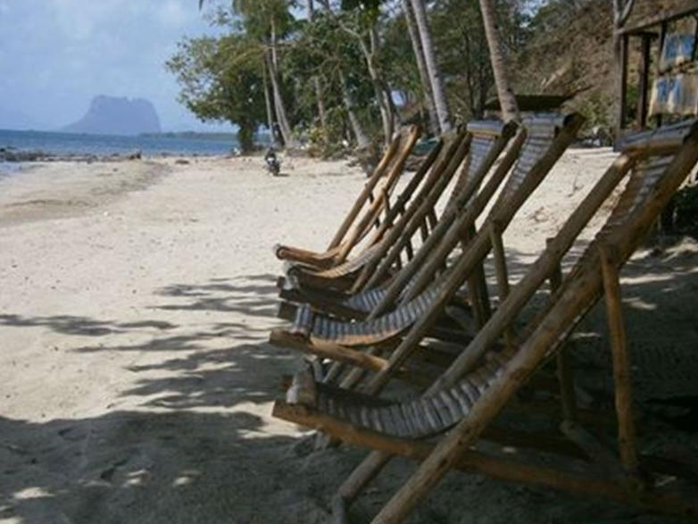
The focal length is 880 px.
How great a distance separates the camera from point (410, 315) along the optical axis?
340cm

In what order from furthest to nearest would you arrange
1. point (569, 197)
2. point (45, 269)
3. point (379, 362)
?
point (569, 197) → point (45, 269) → point (379, 362)

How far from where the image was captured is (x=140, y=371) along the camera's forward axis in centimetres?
446

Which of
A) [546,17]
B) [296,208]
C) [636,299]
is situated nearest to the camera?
[636,299]

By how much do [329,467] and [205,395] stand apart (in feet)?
3.70

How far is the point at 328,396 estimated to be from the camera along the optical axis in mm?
2526

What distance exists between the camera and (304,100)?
31095 millimetres

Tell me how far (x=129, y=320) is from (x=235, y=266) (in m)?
2.28

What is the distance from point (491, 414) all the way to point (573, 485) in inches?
12.9

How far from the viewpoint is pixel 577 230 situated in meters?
2.52

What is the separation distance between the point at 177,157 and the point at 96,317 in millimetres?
45216

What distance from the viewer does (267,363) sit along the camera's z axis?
4.61 metres

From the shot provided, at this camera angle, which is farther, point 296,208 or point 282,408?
point 296,208

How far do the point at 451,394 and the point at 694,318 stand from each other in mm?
2974

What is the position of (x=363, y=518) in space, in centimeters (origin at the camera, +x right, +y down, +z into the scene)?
(5, 80, 271)

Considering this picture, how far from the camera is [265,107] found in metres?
47.1

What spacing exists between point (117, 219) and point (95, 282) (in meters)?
5.43

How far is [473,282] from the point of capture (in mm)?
3324

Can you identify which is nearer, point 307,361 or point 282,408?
point 282,408

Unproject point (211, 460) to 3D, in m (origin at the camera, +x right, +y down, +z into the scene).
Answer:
(-0.51, 0.73, 3.19)

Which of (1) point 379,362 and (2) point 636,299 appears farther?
(2) point 636,299

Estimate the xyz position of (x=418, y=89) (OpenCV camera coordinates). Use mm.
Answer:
(2104, -5251, 26918)

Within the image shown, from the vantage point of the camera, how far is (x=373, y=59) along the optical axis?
19883mm
